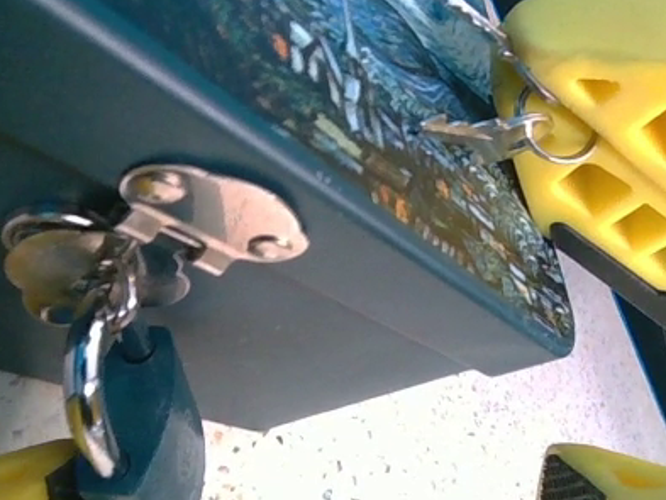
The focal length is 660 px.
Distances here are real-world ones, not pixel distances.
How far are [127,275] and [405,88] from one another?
0.153 ft

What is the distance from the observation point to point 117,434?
78mm

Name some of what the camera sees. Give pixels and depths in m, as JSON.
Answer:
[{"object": "hasp", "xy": [214, 217], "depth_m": 0.066}, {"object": "box", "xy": [107, 33], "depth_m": 0.050}]

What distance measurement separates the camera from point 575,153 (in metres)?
0.114

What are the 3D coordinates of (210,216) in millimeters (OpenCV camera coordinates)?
(-12, -3, 66)

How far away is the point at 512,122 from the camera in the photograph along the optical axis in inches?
4.30

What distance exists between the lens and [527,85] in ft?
0.359

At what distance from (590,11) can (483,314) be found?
5.3cm

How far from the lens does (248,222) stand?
6.8cm

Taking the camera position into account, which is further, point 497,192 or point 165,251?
point 497,192

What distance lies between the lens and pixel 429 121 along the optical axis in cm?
9.6

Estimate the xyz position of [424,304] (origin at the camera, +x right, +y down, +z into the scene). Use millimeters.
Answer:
(12, 7, 89)

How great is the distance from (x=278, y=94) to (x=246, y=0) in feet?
0.034

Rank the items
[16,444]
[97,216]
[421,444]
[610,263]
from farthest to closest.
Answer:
[421,444] > [610,263] > [16,444] > [97,216]

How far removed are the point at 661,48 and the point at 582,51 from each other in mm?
11

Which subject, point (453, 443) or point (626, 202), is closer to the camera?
point (626, 202)

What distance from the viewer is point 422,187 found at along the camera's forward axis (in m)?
0.087

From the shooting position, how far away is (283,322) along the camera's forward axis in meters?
0.101
